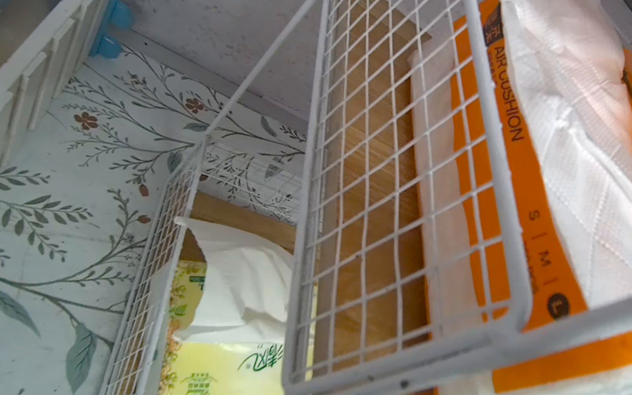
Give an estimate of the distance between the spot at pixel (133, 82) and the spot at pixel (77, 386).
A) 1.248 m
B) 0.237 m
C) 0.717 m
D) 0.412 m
B
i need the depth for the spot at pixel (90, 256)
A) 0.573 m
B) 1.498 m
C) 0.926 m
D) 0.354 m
D
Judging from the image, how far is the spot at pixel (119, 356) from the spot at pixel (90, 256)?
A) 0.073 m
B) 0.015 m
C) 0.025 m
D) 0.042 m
A
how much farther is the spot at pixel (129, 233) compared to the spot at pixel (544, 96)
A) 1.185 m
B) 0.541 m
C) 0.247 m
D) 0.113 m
C
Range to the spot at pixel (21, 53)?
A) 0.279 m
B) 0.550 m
A
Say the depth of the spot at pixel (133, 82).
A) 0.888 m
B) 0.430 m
B
